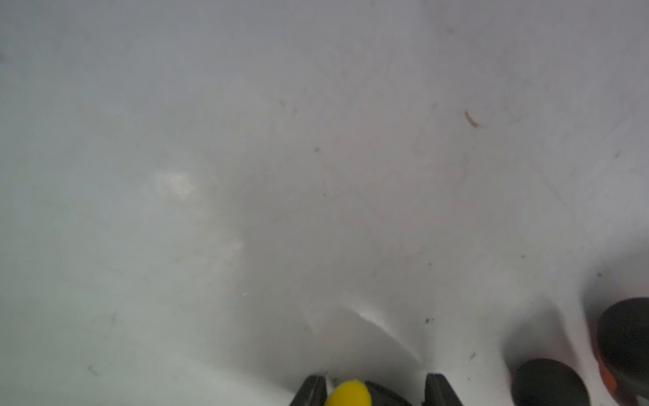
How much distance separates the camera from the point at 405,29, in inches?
2.4
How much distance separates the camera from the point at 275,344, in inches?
3.5
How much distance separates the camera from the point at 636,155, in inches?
2.6
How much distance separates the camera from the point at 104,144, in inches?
2.7
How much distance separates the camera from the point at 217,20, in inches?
2.4
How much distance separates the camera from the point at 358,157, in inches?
2.7
